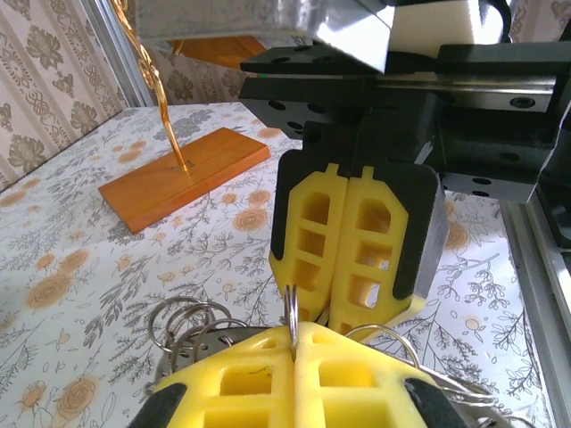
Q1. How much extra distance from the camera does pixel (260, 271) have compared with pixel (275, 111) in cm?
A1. 19.9 centimeters.

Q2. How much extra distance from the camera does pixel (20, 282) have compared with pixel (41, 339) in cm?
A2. 6.6 centimeters.

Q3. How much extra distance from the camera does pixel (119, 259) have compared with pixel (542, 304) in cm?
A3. 11.5 centimeters.

